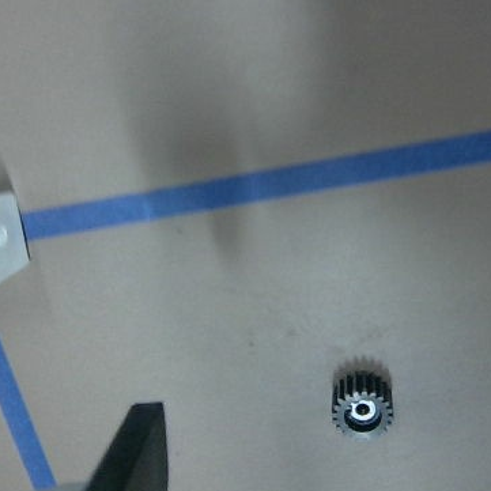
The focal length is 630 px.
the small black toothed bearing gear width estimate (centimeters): 2.1
